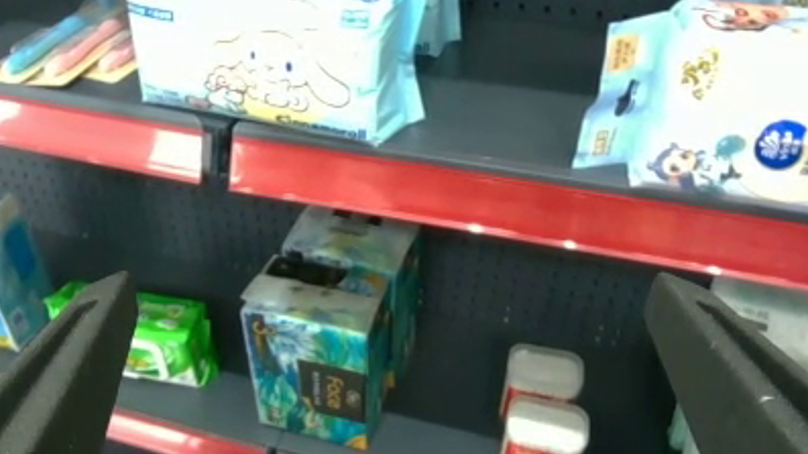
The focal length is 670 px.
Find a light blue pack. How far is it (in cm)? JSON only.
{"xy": [275, 33], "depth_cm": 44.4}
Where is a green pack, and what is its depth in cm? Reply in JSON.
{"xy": [171, 353], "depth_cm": 76.5}
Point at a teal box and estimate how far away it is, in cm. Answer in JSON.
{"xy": [312, 322], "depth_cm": 64.3}
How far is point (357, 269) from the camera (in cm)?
69.3
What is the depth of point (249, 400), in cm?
80.0
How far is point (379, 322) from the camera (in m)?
0.676
